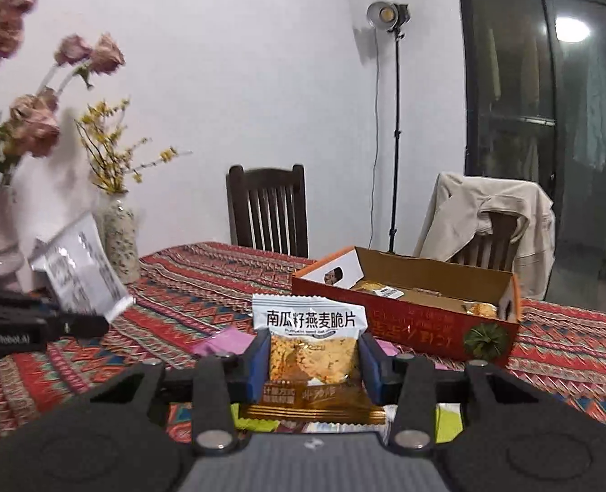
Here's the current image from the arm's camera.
[request] i need the depth for point <114, 126>
(Unit: m) A rough figure will do.
[reply] 0.69 metres
[request] By how much does the camera's distance to point <223, 220> exceed its distance to point <102, 51>, in m? A rough figure will do.
[reply] 0.60 metres
[request] How far from the camera would you say point <420, 251> is, in m? A rough figure will do.
[reply] 1.30 metres
[request] Depth estimate for point <538, 235>, please. (Unit: m) A rough figure will do.
[reply] 1.02 metres
